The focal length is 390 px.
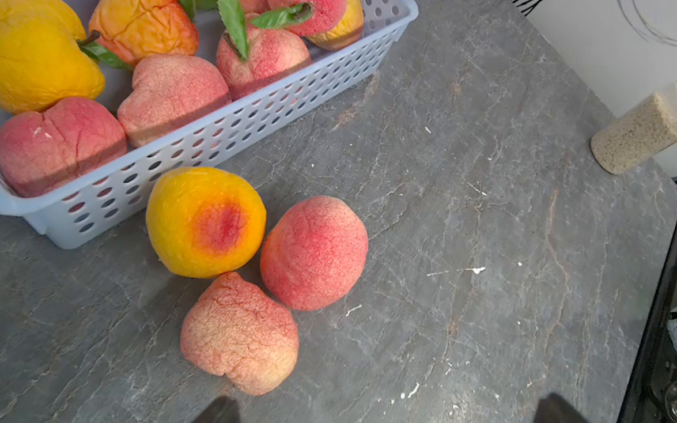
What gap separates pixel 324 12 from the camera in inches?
12.07

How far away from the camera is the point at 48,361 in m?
0.247

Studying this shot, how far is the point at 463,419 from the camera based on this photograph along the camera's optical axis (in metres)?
0.306

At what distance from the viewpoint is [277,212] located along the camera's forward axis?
12.73 inches

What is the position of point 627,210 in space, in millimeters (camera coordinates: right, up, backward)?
(391, 1, -478)

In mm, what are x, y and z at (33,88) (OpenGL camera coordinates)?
(-178, 69, -251)

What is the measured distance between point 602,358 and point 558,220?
0.466ft

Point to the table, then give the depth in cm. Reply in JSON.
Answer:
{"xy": [435, 263], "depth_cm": 35.2}

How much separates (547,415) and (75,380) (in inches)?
10.16

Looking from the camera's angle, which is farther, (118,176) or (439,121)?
(439,121)

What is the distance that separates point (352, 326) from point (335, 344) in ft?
0.062

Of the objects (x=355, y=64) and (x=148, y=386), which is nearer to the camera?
(x=148, y=386)

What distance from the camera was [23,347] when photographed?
0.806ft

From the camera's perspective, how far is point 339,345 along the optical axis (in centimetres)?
29.9

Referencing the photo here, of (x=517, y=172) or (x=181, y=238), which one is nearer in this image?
(x=181, y=238)

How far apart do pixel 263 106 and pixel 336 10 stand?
0.097 meters

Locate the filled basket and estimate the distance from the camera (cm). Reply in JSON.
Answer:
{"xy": [139, 185], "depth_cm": 26.0}

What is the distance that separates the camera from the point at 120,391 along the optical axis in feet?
0.822

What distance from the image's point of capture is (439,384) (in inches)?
12.21
